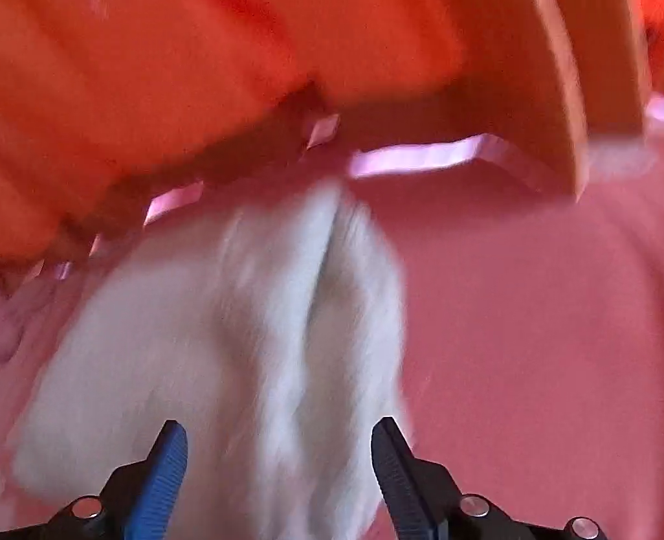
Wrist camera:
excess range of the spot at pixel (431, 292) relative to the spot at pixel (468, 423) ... 2.9 inches
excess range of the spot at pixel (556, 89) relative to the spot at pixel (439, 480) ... 5.7 inches
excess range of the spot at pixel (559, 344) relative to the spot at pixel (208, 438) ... 1.5 inches
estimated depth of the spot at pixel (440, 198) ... 13.4 inches
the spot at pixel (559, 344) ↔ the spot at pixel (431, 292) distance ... 3.8 inches
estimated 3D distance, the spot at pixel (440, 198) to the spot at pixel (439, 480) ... 11.4 inches
